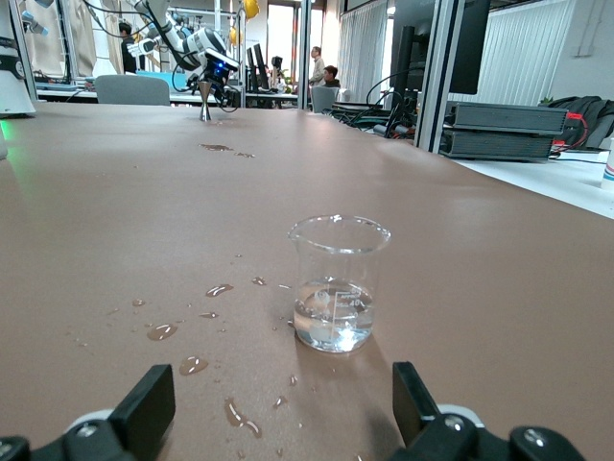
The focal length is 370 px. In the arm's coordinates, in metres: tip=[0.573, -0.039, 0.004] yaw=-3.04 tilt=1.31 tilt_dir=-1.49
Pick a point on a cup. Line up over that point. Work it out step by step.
Cup: at (322, 298)
Where the gripper would land: (283, 394)
Error right in the image ≈ 0.016 m
Error up in the image ≈ 0.033 m
Image right, in the arm's axes = (cos(yaw), sin(yaw)) = (cos(-3.04), sin(-3.04)) = (-0.995, -0.101)
Image up, in the arm's axes = (-sin(yaw), cos(yaw)) = (0.101, -0.995)
Move = error right × image right + error up × image up = 0.016 × (-0.995, -0.101) + 0.033 × (0.101, -0.995) = (-0.013, -0.034) m
New position = tip + move = (0.573, -0.039) + (-0.013, -0.034) = (0.560, -0.073) m
Length of the move = √((-0.013)² + (-0.034)²) = 0.036 m
Lined up to begin with (within 0.02 m)? 0.036 ≥ 0.02, so no
